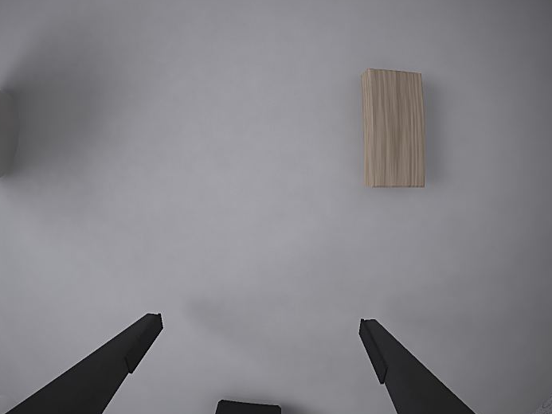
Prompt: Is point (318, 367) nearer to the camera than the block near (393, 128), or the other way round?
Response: The block near (393, 128).

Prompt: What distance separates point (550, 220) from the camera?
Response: 13.4 cm.

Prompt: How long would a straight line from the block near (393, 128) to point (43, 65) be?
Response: 20.4 cm.

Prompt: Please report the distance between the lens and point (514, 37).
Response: 11.6 cm.

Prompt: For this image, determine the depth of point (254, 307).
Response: 14.7 cm.

